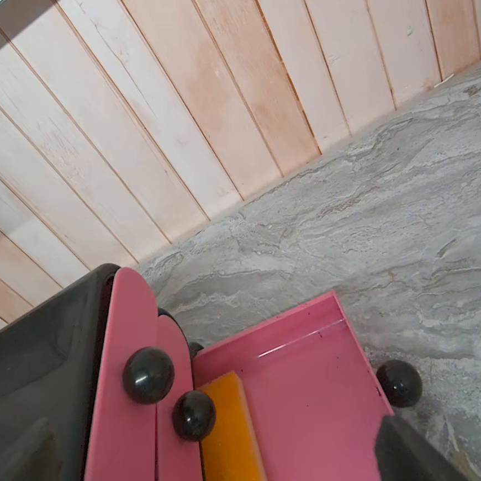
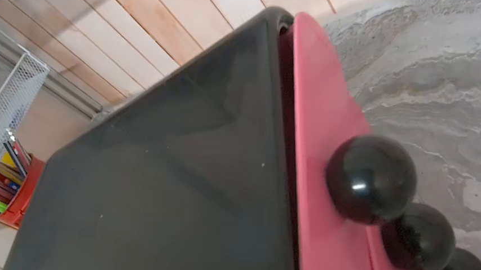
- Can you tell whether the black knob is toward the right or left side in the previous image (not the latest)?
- left
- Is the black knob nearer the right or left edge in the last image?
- right
